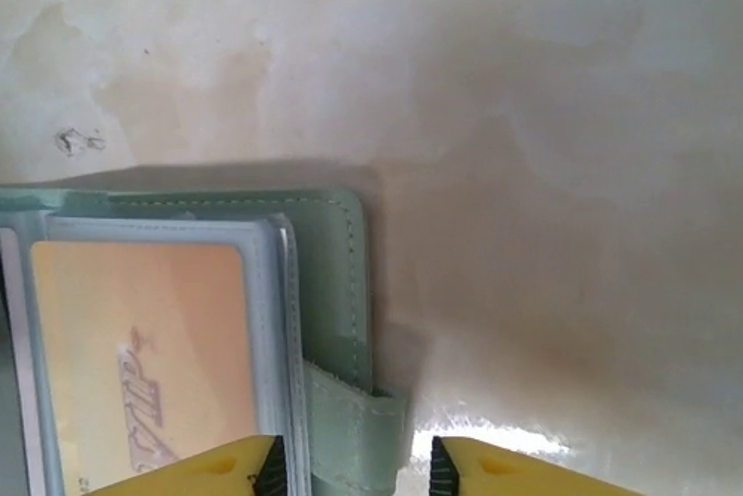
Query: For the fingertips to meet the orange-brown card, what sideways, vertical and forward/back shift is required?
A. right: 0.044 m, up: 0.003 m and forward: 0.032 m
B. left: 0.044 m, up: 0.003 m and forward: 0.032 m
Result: B. left: 0.044 m, up: 0.003 m and forward: 0.032 m
